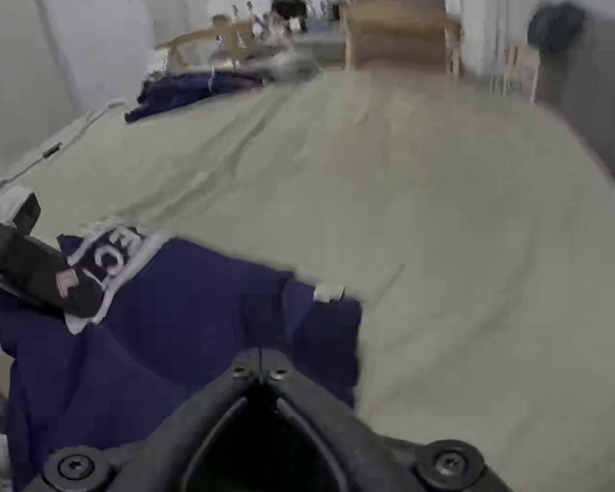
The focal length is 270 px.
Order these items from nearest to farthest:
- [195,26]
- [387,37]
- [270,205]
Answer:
1. [270,205]
2. [387,37]
3. [195,26]

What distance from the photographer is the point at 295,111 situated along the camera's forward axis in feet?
1.62

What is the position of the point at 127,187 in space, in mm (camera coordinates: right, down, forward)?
(-270, -88, 343)

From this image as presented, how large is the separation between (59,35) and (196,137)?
2259 mm

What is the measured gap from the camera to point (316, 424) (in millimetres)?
65

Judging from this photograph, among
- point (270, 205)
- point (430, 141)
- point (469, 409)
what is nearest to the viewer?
point (469, 409)

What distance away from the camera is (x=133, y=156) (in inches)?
16.49

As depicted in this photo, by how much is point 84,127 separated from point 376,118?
3.107 ft

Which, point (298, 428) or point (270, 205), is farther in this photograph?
point (270, 205)

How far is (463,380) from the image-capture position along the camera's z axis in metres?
0.16

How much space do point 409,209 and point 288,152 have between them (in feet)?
0.62

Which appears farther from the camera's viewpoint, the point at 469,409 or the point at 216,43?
the point at 216,43

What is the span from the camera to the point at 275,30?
7.493 ft

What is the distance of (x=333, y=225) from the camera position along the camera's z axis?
0.892 ft

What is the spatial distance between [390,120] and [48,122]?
2409 mm

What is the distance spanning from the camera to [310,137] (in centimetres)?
40.8

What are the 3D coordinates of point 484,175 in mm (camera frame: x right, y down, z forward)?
(255, -93, 329)

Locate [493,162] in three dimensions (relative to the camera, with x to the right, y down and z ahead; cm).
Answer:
(29.6, -12.4, 35.4)

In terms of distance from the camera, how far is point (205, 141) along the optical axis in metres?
0.42

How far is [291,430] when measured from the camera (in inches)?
2.82

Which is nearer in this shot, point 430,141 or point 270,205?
point 270,205

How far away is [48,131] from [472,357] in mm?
2590

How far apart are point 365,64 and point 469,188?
42.60 inches
